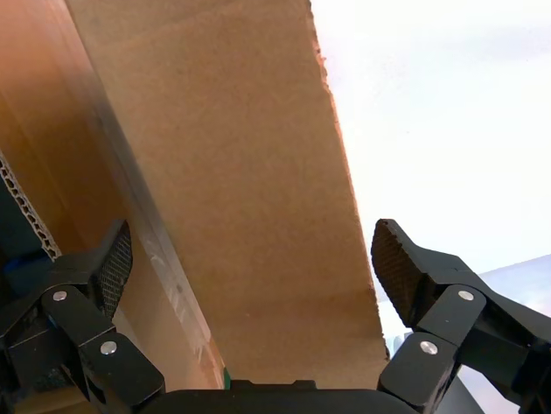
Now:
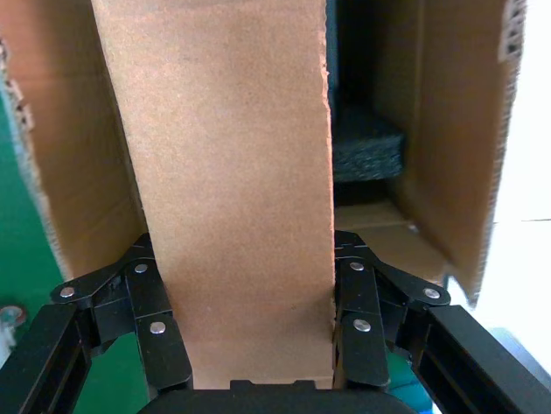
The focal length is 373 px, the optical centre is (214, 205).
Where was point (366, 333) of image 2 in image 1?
on the gripper
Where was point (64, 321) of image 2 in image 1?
on the gripper
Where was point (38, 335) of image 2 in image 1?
on the gripper
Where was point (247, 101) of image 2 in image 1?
moved
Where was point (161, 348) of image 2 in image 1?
on the gripper
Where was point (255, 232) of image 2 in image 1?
moved
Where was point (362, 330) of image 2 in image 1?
on the gripper
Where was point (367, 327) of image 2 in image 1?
on the gripper
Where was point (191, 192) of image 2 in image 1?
moved
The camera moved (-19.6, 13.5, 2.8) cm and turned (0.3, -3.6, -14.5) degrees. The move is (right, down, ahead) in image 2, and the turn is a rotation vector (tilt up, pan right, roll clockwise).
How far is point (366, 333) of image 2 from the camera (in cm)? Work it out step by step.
Same point in image 1: it moves with the camera, so can't triangulate
Depth by eye ~ 9.2 cm
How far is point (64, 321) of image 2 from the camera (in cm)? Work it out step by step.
Same point in image 1: it moves with the camera, so can't triangulate
Depth by eye ~ 9.9 cm
